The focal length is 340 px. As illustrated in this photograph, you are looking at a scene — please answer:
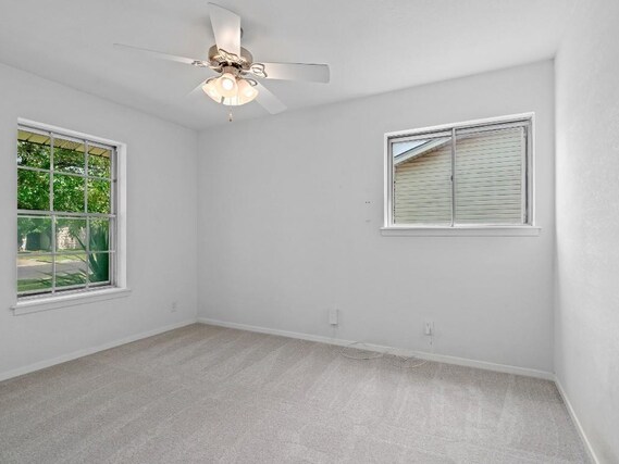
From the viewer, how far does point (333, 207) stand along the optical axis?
3604 mm

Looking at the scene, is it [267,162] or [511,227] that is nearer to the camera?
[511,227]

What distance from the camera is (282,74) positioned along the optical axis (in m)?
2.25

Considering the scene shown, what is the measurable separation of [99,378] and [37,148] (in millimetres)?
2139

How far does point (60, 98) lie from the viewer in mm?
3206

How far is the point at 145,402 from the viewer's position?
2.41m

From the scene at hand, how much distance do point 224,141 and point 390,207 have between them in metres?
2.32

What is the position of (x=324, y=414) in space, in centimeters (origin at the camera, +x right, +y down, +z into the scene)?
(10, 120, 221)

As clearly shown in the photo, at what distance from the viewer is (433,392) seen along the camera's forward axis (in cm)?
247

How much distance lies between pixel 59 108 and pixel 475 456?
421 cm

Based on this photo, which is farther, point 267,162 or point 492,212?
point 267,162

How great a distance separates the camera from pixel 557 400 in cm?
229

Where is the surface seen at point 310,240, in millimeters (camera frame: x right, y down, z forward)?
(17, 96, 3748)

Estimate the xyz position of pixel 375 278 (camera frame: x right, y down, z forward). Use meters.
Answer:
(0.67, 0.47, 3.37)

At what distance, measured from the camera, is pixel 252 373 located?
2886mm

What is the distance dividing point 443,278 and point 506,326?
0.63 metres

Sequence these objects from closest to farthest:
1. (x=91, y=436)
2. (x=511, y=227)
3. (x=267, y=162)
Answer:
(x=91, y=436), (x=511, y=227), (x=267, y=162)

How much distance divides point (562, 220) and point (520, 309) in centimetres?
83

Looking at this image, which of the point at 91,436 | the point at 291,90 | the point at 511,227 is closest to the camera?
the point at 91,436

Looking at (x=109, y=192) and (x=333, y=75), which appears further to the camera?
(x=109, y=192)

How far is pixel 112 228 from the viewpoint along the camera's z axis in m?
3.81

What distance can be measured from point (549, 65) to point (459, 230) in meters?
1.47

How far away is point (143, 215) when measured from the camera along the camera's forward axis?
396 cm
